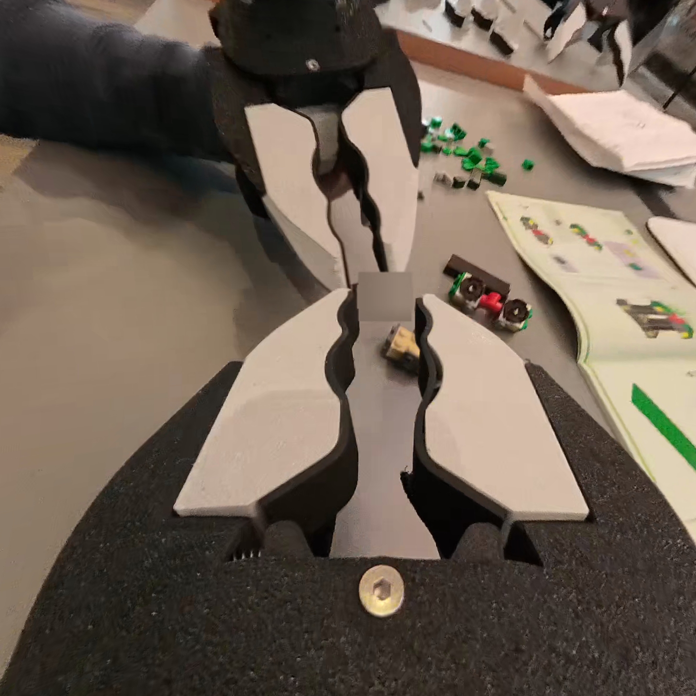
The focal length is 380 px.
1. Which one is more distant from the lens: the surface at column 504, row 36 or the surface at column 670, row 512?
surface at column 504, row 36
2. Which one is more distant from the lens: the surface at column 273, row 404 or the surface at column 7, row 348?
surface at column 7, row 348
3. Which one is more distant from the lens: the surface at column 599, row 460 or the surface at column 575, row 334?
surface at column 575, row 334
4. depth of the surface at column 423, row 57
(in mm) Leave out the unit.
501
